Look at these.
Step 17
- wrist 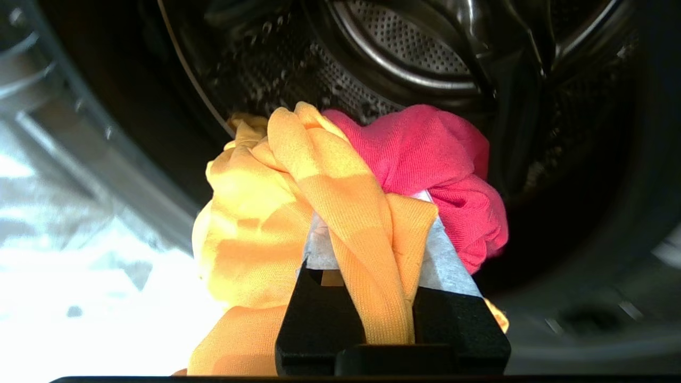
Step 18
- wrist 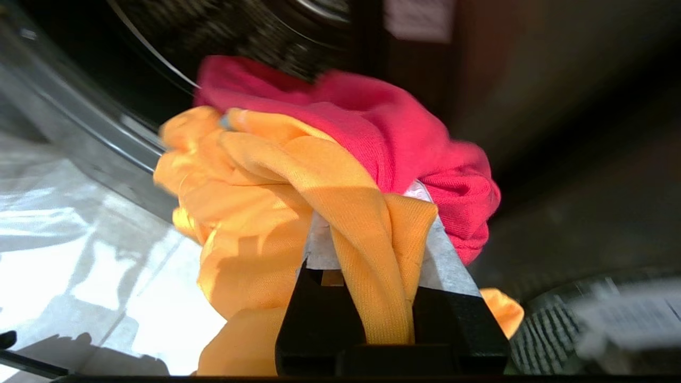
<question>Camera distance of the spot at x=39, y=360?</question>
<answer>63.7 centimeters</answer>
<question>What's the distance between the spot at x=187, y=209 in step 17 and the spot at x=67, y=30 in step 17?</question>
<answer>23.2 centimeters</answer>
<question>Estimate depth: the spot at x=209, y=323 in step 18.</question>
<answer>73.1 centimeters</answer>
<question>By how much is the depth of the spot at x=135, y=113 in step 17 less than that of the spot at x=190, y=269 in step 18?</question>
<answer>40.3 centimeters</answer>
